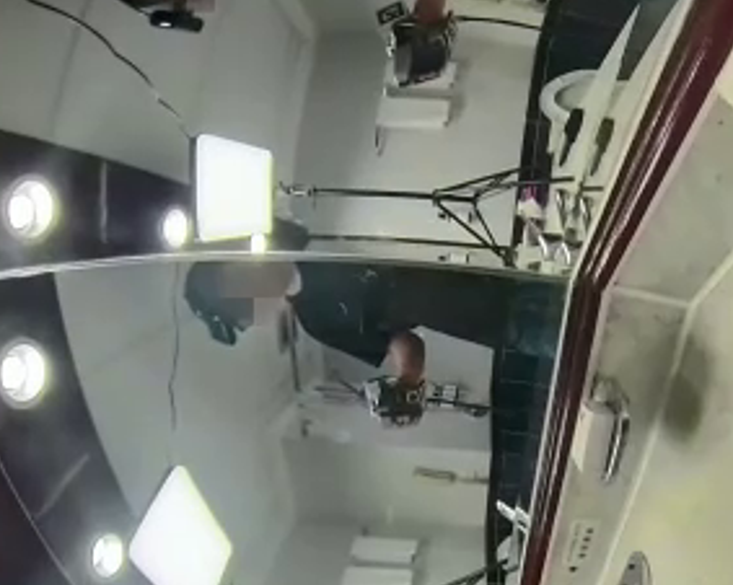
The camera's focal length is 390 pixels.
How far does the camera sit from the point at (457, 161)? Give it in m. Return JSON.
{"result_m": 2.07}

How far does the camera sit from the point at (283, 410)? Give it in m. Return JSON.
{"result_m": 2.43}

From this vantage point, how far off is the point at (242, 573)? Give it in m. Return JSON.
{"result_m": 1.82}

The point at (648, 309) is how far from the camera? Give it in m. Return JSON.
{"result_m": 0.32}

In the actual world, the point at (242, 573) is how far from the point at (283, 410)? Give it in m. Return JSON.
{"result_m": 0.95}

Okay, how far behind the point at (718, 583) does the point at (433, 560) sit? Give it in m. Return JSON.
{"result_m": 1.65}

